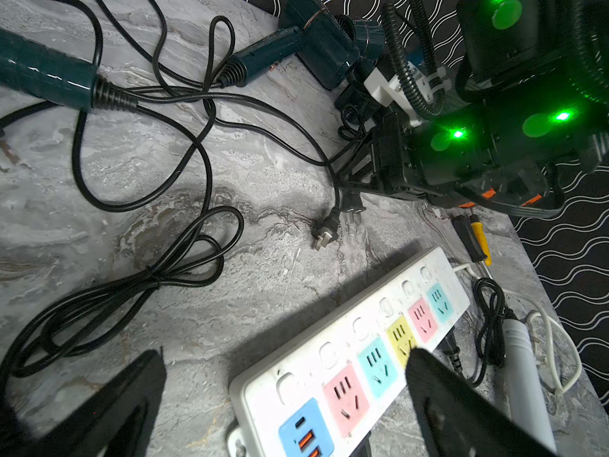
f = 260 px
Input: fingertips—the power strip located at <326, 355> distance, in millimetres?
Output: 119 mm
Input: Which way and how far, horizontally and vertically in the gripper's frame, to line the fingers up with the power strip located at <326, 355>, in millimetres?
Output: right 31 mm and down 90 mm
